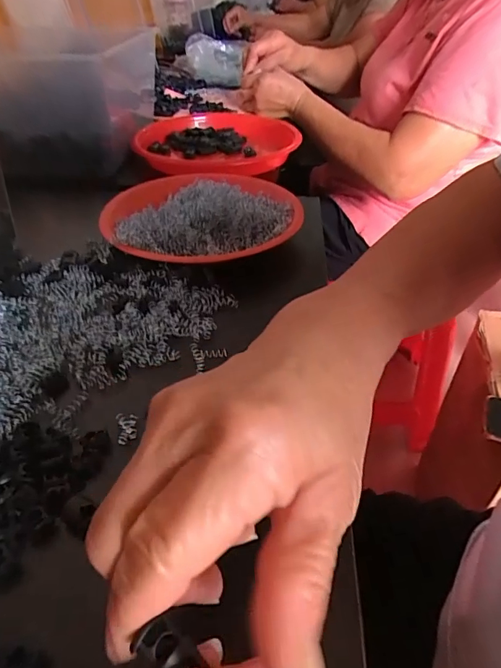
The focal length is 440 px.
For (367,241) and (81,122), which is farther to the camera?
(367,241)

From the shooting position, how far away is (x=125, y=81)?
0.923 m

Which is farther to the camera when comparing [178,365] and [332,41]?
[332,41]

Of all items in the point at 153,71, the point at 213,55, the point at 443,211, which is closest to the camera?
the point at 443,211

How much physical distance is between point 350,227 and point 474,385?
348 mm

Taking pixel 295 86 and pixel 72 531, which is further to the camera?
pixel 295 86

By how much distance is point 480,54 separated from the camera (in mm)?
616

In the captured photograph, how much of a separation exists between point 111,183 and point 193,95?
1.677 feet

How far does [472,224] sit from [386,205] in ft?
1.779

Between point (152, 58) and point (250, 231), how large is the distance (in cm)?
85.7

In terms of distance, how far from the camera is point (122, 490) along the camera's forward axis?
13.8cm

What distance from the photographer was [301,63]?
88.3 cm

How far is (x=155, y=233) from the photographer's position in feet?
1.313

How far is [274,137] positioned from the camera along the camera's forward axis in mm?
687

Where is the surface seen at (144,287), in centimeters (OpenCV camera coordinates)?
(-8.7, -3.8, 36.5)

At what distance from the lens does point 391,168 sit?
67.5 cm

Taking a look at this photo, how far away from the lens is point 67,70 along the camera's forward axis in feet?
1.715

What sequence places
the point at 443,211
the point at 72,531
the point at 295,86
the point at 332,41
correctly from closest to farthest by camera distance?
the point at 72,531
the point at 443,211
the point at 295,86
the point at 332,41

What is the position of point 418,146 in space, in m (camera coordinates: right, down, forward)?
(0.252, -0.281, 0.665)

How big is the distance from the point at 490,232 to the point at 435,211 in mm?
38

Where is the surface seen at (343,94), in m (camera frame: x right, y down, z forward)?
(0.220, -0.565, 1.046)

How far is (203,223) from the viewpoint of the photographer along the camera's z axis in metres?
0.412

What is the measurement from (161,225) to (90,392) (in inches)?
7.12
